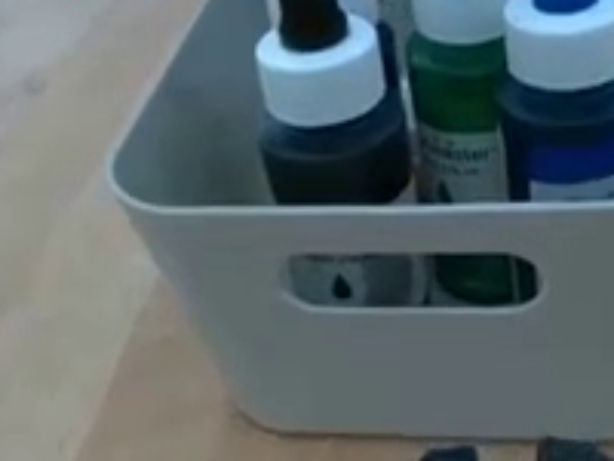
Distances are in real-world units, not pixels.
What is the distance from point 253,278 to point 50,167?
7.68 inches

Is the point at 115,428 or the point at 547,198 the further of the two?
the point at 115,428

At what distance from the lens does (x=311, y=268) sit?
225mm

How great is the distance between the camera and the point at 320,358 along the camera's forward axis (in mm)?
236

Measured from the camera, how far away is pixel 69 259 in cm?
34.3

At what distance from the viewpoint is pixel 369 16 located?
0.241m

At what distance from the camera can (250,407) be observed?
255 mm

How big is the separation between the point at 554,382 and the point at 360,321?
0.156ft

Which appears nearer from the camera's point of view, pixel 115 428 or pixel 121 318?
pixel 115 428

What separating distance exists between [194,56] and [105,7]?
0.252 metres

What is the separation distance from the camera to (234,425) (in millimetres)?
268

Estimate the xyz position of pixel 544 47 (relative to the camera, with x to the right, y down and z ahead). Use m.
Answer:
(0.050, -0.038, 0.205)

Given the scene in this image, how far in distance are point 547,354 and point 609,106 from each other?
2.22 inches

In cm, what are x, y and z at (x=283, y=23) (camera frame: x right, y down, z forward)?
(-0.4, -4.4, 21.7)

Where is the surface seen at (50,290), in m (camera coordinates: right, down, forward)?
(-0.082, 0.020, 0.332)

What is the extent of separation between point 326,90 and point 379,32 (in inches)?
1.28

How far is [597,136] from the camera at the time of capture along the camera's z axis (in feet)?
0.692

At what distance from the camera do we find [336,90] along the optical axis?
215 mm

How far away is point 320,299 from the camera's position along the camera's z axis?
0.231 metres

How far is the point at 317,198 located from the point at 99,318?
117 millimetres

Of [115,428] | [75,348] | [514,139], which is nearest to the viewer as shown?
[514,139]

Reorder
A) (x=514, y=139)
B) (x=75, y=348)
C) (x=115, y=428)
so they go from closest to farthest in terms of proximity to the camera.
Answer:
1. (x=514, y=139)
2. (x=115, y=428)
3. (x=75, y=348)

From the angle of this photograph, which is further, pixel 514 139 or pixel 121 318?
pixel 121 318
